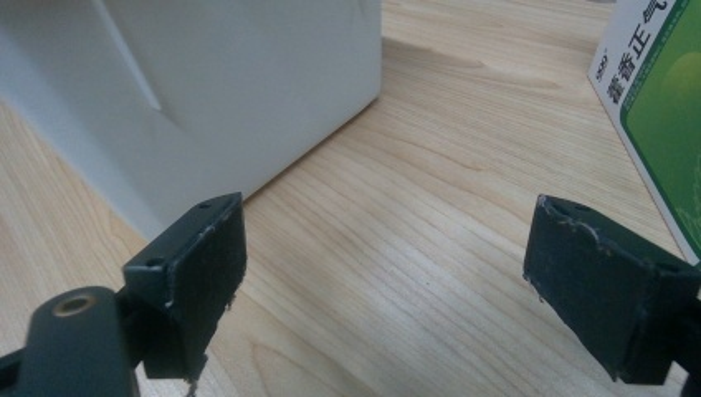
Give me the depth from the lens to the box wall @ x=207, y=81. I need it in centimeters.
The camera sees the box wall @ x=207, y=81 at a depth of 12.9 cm.
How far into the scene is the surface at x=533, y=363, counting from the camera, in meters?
The surface at x=533, y=363 sits 0.118 m from the camera.
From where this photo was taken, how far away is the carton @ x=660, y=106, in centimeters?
Measured from the camera, the carton @ x=660, y=106 is 15.5 cm away.
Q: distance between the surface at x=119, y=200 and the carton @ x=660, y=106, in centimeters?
As the crow flies, the surface at x=119, y=200 to the carton @ x=660, y=106 is 22.4 cm.
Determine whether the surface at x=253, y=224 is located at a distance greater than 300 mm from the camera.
No
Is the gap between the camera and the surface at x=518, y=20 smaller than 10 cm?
No
